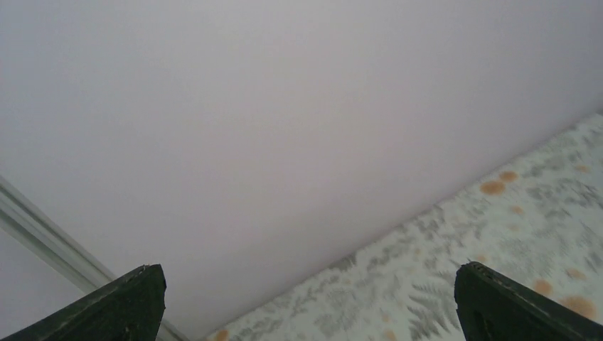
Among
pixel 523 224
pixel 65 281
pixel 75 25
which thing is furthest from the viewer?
pixel 523 224

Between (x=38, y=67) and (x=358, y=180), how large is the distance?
18.36 inches

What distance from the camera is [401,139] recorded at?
524mm

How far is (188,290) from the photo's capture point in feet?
1.76

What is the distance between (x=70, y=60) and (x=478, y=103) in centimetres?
60.9

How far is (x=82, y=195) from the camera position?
426mm

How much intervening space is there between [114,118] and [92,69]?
0.06 meters

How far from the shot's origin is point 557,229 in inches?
17.87

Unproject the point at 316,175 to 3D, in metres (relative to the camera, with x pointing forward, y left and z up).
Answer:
(0.509, -0.023, -0.010)

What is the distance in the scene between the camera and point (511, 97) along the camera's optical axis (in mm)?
551

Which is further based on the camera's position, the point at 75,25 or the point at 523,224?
the point at 523,224

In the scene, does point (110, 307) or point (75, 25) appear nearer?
point (110, 307)

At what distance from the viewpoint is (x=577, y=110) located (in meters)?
0.61

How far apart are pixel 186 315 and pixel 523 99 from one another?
732mm

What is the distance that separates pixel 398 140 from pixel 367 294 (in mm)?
261

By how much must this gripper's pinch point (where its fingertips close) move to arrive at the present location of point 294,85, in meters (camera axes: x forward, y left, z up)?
(0.342, 0.014, 0.154)

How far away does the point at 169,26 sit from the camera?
37.1 centimetres

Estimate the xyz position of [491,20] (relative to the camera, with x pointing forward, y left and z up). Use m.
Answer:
(0.476, -0.296, 0.234)

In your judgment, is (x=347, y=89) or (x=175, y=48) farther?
(x=347, y=89)

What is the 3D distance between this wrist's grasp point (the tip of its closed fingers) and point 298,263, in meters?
0.50

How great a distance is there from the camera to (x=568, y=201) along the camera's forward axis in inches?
18.96

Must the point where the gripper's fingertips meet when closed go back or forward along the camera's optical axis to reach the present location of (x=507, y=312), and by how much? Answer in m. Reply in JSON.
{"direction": "back", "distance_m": 0.025}

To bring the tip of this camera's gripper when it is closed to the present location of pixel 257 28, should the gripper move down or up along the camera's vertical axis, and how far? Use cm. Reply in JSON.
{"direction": "up", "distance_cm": 21.6}

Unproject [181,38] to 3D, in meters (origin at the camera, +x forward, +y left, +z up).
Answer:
(0.379, 0.150, 0.163)

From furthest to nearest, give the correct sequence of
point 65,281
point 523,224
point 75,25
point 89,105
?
point 523,224, point 65,281, point 89,105, point 75,25

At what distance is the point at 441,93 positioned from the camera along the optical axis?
1.666 feet

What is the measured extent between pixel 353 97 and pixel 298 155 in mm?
122
